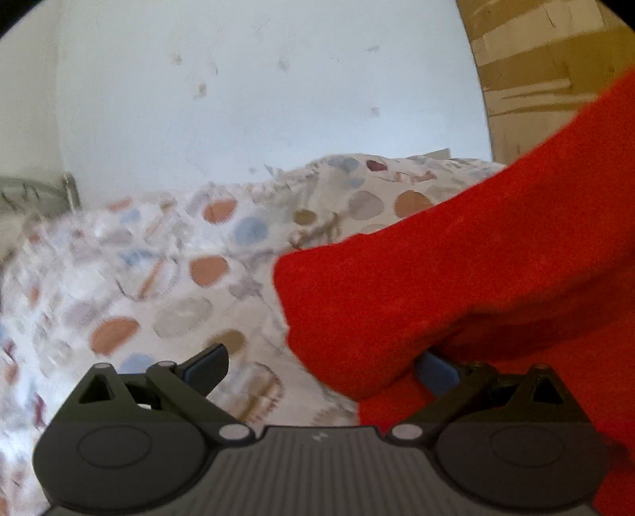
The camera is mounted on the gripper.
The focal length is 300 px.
Query: I'm wondering how far the bedspread at (159, 278) is from the wooden panel at (536, 79).
Result: 52.7 inches
Query: What's the distance from my viewpoint to the wooden panel at (536, 79)?
Result: 28.0 inches
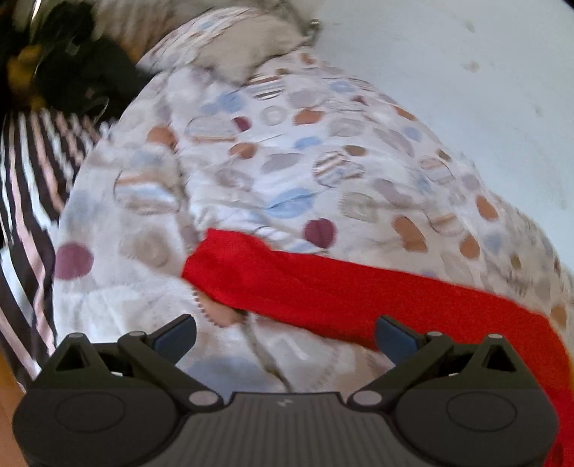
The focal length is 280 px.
Query: I'm wondering how far the pillow at (245, 45) is from the duvet at (283, 158).
Result: 13.0 inches
Query: What's the distance from my viewpoint to the pillow at (245, 45)?
Result: 20.1 inches
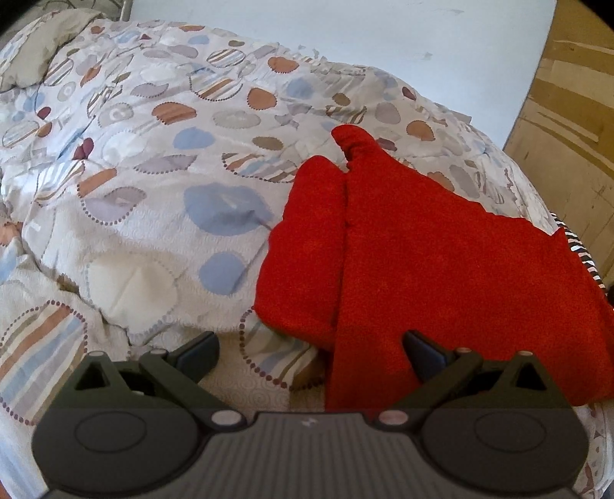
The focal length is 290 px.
Query: I'm wondering how far the spot at pixel (362, 389) is from the quilted comforter at (154, 173).
Result: 9.3 inches
Query: What's the distance from my viewpoint to the spot at pixel (427, 349)?
Result: 4.3 inches
